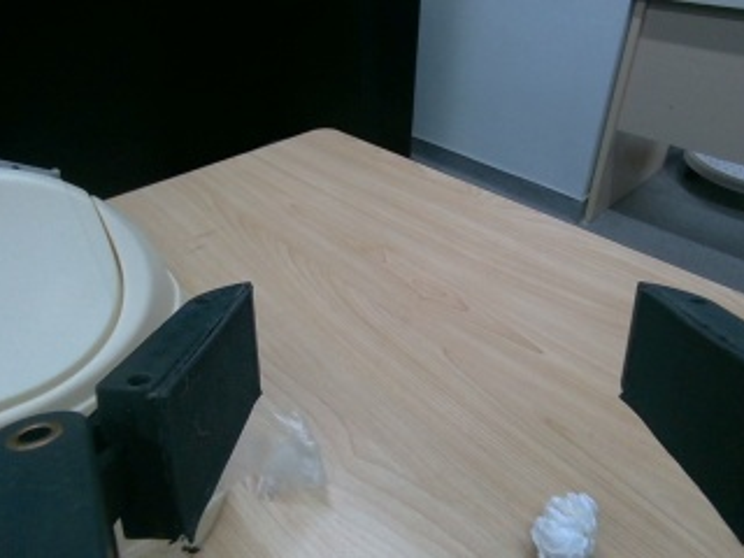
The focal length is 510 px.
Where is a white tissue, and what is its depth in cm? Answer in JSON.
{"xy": [566, 528], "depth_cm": 25.1}
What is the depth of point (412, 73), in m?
1.66
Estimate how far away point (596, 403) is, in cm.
34.9
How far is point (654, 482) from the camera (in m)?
0.30
